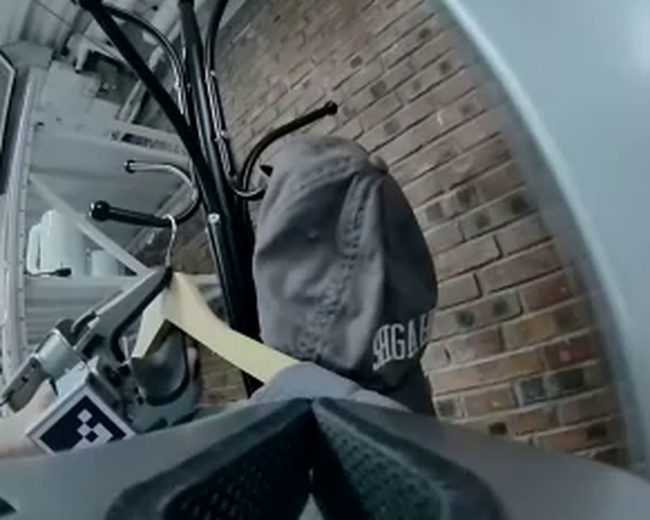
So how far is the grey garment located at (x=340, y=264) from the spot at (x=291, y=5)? Approx. 119.5 centimetres
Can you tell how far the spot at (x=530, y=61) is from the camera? Approx. 12.1 centimetres
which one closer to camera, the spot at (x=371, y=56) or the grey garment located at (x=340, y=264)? The grey garment located at (x=340, y=264)
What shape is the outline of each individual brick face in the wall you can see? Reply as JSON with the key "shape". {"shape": "rectangle"}
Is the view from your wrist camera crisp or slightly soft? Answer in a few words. Slightly soft and blurry
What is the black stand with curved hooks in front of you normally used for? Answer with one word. Hanging
